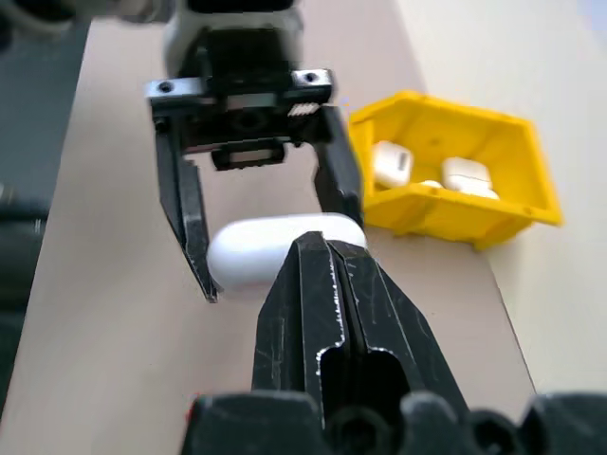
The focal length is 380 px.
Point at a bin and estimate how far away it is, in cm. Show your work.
Location: (439, 130)
Opposite edges: (444, 238), (467, 107)
Size in pixels = √((467 − 444)² + (238 − 107)²) = 133 px
Actual size ≈ 12.9 cm
Depth = focal length × actual size / size in pixels = 380 × 12.9 / 133 = 36.9 cm
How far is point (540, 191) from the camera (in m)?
0.340
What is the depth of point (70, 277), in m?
0.278
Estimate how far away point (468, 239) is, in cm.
36.9
